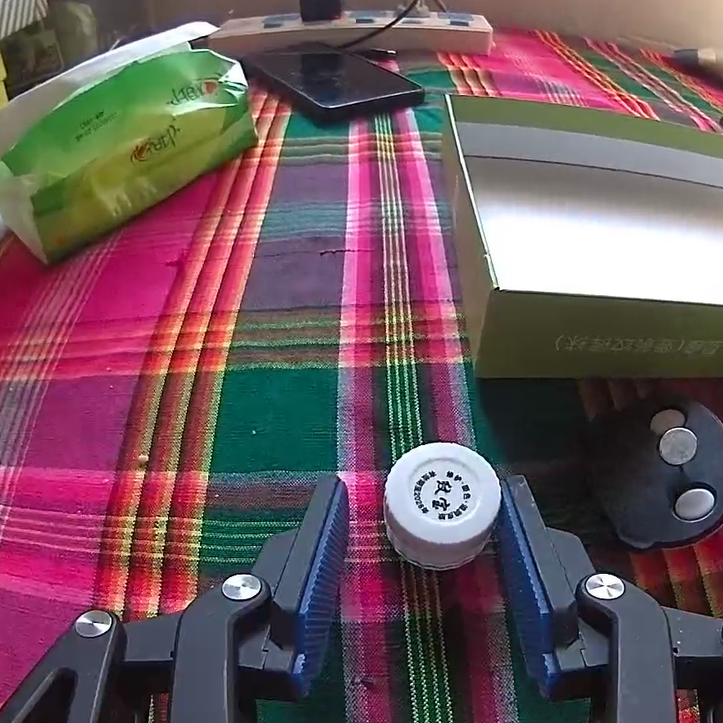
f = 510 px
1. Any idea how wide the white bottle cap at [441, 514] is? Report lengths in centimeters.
I'd estimate 2.6 cm.
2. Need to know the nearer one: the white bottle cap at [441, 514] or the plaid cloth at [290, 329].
The white bottle cap sits closer.
